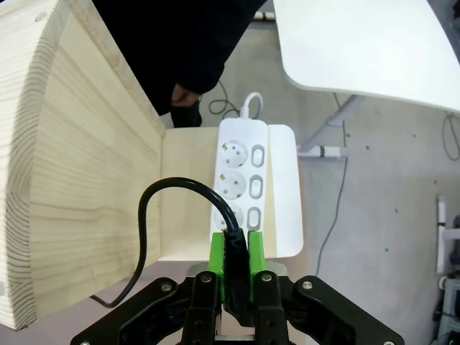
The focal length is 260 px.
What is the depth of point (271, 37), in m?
1.491
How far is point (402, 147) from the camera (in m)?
1.361
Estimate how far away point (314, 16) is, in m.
0.503
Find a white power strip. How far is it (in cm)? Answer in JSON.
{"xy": [241, 159], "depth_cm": 33.9}
